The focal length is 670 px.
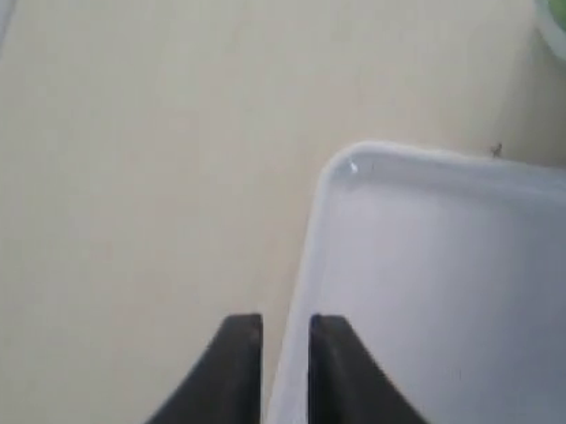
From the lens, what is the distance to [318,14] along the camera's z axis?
41.0 centimetres

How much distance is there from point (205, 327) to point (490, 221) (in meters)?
0.182

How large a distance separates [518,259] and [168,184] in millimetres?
222

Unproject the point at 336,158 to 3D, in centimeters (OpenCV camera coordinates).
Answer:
(3.1, -3.1, 39.4)

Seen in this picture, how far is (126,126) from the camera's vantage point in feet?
1.519

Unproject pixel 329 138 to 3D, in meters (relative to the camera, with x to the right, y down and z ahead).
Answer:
(0.028, -0.044, 0.398)

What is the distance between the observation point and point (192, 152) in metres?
0.437

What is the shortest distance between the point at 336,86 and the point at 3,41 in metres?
0.287

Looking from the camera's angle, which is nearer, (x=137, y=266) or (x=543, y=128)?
(x=543, y=128)

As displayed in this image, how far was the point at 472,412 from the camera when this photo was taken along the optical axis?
0.349 metres

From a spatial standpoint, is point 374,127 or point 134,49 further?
point 134,49

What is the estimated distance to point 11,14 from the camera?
52.9 centimetres

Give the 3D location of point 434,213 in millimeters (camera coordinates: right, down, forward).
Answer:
(83, 1, 370)

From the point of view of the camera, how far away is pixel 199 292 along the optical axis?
0.422 metres

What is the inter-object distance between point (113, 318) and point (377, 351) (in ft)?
0.591

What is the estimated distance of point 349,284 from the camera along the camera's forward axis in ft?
1.257

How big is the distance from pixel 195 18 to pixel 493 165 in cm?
22.1

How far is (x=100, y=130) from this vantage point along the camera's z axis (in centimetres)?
47.3

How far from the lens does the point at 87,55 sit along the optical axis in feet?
1.592

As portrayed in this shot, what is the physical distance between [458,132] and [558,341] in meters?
0.118

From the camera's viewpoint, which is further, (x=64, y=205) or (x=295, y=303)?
(x=64, y=205)
